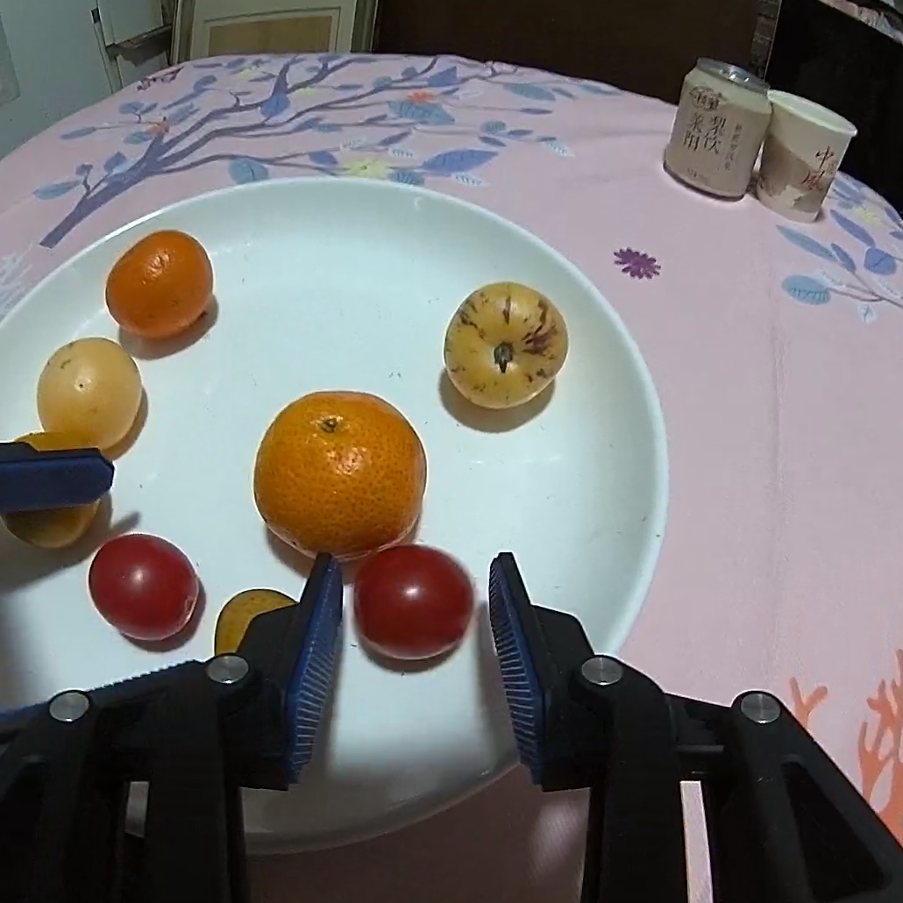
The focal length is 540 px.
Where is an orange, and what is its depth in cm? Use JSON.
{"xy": [337, 470], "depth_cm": 13.0}
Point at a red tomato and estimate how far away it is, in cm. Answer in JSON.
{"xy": [411, 593], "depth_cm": 12.3}
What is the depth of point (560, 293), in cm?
19.4
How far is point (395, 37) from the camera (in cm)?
103.4
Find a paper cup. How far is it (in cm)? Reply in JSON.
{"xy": [806, 138], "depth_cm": 25.2}
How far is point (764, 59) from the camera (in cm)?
74.4
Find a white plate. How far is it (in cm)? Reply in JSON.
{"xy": [337, 280], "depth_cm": 22.9}
